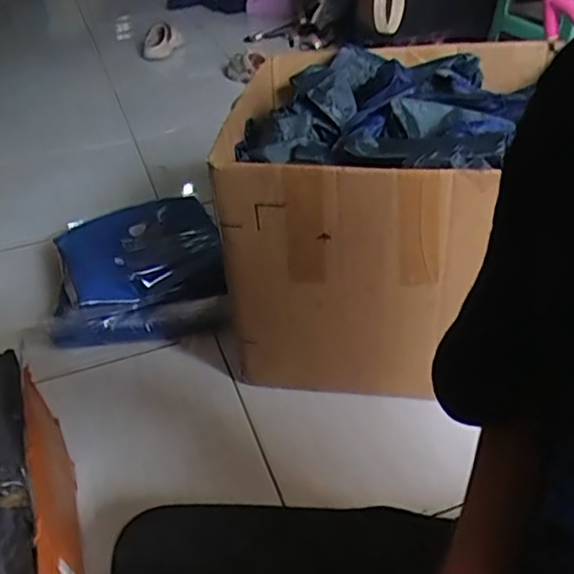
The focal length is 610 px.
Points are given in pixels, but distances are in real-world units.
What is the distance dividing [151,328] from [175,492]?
0.268 m

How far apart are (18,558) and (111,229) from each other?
2.160 ft

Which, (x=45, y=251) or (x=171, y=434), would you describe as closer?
(x=171, y=434)

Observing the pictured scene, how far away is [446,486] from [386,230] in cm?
30.4

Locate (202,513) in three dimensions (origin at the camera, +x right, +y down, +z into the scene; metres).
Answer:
(-0.081, 0.217, 0.590)

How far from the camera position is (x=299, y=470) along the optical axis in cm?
74.7

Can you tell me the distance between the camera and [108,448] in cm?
78.7

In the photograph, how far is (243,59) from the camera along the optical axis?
1794mm

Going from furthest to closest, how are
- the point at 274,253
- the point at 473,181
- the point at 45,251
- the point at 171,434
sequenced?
1. the point at 45,251
2. the point at 171,434
3. the point at 274,253
4. the point at 473,181

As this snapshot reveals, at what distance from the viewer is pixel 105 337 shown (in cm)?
92.5

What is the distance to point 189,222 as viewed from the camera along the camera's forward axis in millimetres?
1043

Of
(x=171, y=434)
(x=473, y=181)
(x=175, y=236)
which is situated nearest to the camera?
(x=473, y=181)

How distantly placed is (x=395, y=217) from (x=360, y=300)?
4.87 inches

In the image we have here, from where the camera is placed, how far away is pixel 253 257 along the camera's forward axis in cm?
71.4

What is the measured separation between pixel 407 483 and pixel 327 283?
0.823 ft

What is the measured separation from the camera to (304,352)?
798 mm

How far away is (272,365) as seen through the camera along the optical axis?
0.820 m

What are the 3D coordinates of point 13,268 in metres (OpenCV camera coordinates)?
(-0.511, -0.034, 1.144)

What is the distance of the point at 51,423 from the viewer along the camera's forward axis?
0.664 m

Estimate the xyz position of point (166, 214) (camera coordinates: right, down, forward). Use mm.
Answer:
(-209, -126, 1066)

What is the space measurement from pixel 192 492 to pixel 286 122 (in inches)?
17.93

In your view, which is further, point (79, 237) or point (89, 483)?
point (79, 237)

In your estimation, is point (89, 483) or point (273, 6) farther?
point (273, 6)
